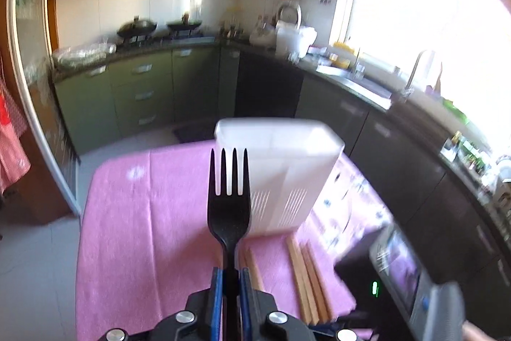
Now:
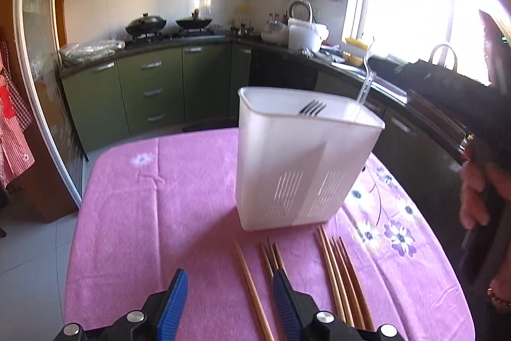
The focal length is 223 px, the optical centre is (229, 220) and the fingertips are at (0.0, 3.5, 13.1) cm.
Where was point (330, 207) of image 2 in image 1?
[297, 218]
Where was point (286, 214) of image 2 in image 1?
[258, 225]
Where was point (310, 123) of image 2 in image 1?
[273, 153]
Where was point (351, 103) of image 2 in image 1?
[316, 127]
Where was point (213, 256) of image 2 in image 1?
[198, 261]
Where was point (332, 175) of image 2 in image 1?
[295, 193]
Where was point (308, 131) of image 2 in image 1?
[272, 159]
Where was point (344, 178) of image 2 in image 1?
[307, 195]
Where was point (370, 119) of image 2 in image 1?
[330, 144]
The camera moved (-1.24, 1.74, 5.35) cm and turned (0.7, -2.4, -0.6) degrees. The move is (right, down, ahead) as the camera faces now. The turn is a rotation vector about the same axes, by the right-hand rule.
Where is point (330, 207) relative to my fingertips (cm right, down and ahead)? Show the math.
In image 1: (297, 218)
Lens distortion: too large to triangulate
Depth by eye ≈ 26.3 cm
Right of the camera ≈ 12.9 cm
Down from the camera ≈ -1.6 cm
From the fingertips = (right, down, depth) - fingertips = (12.9, -1.6, 26.3) - (0.0, 3.5, 13.1) = (12.9, -5.1, 13.2) cm
Between the fingers? no
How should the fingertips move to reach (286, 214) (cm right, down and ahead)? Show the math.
In image 1: (258, 225)
Lens distortion: small
Corrected for the turn = (258, 225) rotated by (-0.7, 2.4, 0.6) degrees = (267, 228)
Parallax in x = 267 - 286 = -19 px
Pixels from centre = 267 - 229 = 38 px
Depth = (focal length · move right - pixels from centre · move ahead) / parallax = (223 · (-1.24) - 38 · 5.35) / (-19) = (-276.52 - 203.3) / (-19) = -479.82 / (-19) = 25.3 cm
Right of the camera = (x - centre x) · depth / focal length = (286 - 229) · 25.3 / 223 = 6.5 cm
Down from the camera = (y - centre y) · depth / focal length = (214 - 220) · 25.3 / 223 = -0.7 cm
From the fingertips = (right, down, depth) - fingertips = (6.5, -0.7, 25.3) - (0.0, 3.5, 13.1) = (6.5, -4.2, 12.2) cm
Between the fingers? no
